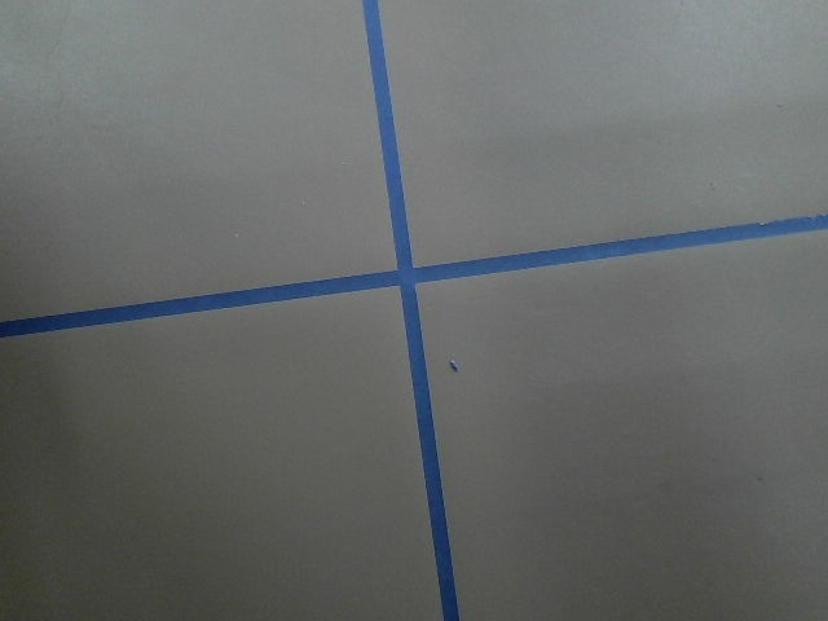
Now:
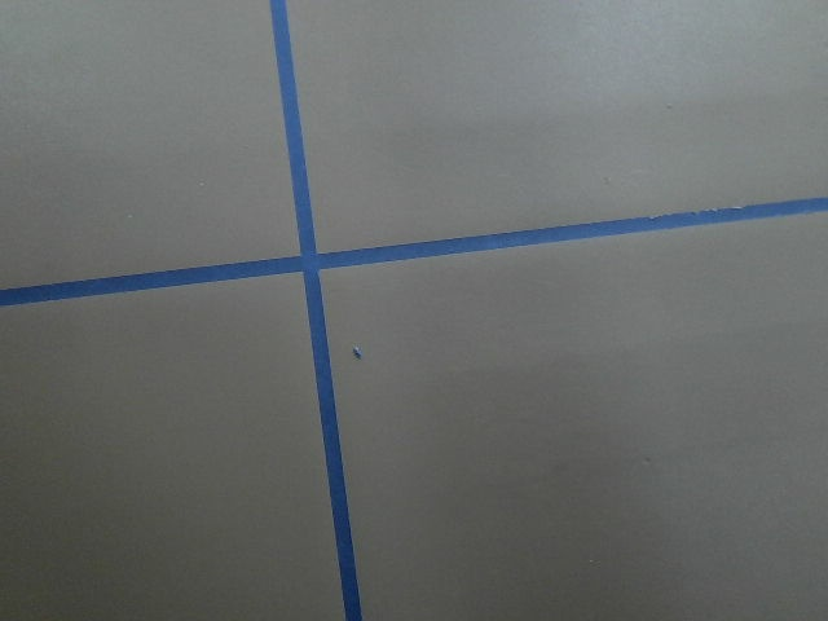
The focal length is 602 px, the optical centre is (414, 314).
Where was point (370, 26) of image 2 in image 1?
[464, 39]
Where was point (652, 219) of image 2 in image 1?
[762, 225]
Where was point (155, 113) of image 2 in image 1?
[259, 135]
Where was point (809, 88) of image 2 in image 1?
out of view
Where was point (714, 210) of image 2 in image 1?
out of view
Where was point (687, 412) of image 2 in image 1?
[802, 429]
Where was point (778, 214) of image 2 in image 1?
out of view
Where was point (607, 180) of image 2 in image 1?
[712, 185]
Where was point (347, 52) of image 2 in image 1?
[441, 66]
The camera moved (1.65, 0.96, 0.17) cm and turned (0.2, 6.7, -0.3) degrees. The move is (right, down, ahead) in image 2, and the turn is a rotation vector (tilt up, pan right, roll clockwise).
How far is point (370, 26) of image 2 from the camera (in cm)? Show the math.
Match in image 1: (464, 39)
Lens distortion: small
Corrected for the turn = (464, 39) rotated by (-0.2, -6.7, 0.3) degrees = (395, 42)
Parallax in x = 395 − 370 = 25 px
Pixels from centre = 395 − 414 = -19 px
Depth = (focal length × move right − pixels from centre × move ahead) ÷ parallax = (602 × 1.65 − (-19) × 0.17) ÷ 25 = (993.3 − (-3.23)) ÷ 25 = 996.53 ÷ 25 = 39.9 cm
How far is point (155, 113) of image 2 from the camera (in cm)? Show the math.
Match in image 1: (259, 135)
Lens distortion: small
Corrected for the turn = (259, 135) rotated by (-0.2, -6.7, 0.3) degrees = (182, 129)
Parallax in x = 182 − 155 = 27 px
Pixels from centre = 182 − 414 = -232 px
Depth = (focal length × move right − pixels from centre × move ahead) ÷ parallax = (602 × 1.65 − (-232) × 0.17) ÷ 27 = (993.3 − (-39.44)) ÷ 27 = 1032.74 ÷ 27 = 38.2 cm
